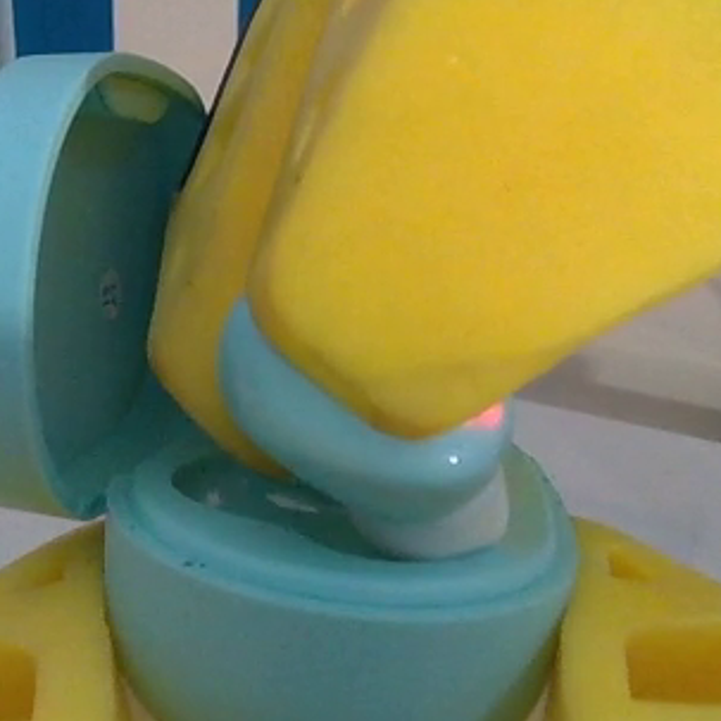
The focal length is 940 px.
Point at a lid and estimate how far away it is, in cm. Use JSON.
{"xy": [13, 353], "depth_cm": 7.3}
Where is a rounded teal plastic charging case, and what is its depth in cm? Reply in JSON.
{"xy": [320, 662], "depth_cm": 6.8}
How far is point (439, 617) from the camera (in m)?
0.07
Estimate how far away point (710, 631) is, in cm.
7.4
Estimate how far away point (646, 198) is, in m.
0.05
